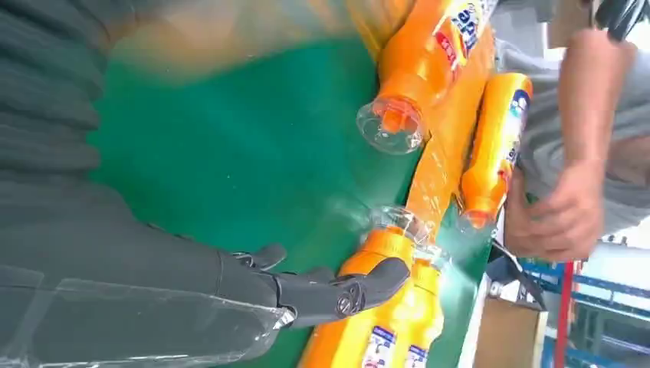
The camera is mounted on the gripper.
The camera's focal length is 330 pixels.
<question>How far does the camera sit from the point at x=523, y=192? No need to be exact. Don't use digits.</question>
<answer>Thirty-four inches</answer>
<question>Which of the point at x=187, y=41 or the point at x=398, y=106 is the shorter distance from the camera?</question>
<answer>The point at x=187, y=41</answer>
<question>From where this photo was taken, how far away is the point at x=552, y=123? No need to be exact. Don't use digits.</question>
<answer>Twenty-nine inches</answer>
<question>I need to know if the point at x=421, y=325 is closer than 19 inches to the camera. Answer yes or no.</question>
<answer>Yes</answer>
